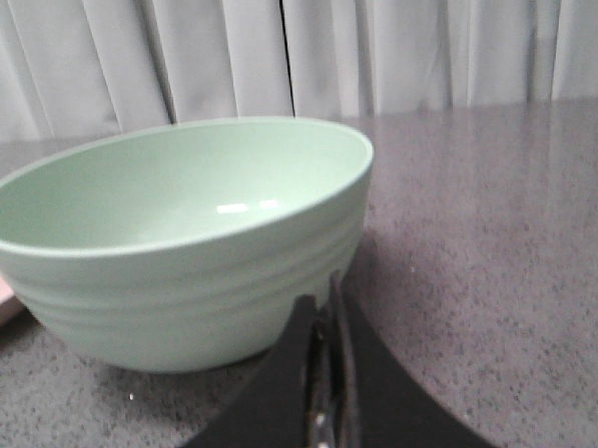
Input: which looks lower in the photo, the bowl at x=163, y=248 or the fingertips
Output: the fingertips
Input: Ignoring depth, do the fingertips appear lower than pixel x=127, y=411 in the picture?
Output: no
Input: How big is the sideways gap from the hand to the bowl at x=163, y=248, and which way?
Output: 0.057 meters left
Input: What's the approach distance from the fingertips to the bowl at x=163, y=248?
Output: 0.057 meters
